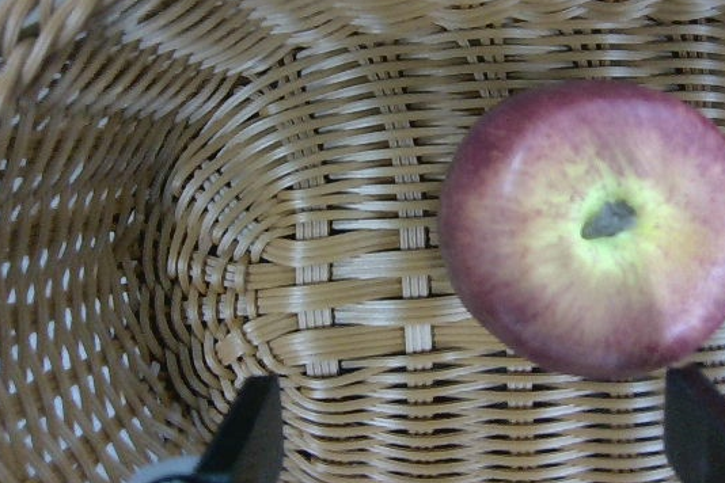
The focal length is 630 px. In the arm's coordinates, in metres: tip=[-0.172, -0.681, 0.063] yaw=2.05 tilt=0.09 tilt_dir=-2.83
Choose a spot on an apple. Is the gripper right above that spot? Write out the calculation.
Apple: pixel (599, 213)
Going straight down, the gripper lands at: (458, 339)
Error right in the picture ≈ 0.027 m
Error up in the picture ≈ 0.047 m
Picture right, in the arm's axes = (cos(yaw), sin(yaw)) = (cos(2.05), sin(2.05)) = (-0.461, 0.887)
Picture up, in the arm's axes = (-sin(yaw), cos(yaw)) = (-0.887, -0.461)
Move = error right × picture right + error up × picture up = 0.027 × (-0.461, 0.887) + 0.047 × (-0.887, -0.461) = (-0.054, 0.002) m
New position = tip + move = (-0.172, -0.681) + (-0.054, 0.002) = (-0.226, -0.679) m
Distance to move = √((-0.054)² + 0.002²) = 0.054 m
Lined up (within 0.02 m)? 0.054 ≥ 0.02, so no
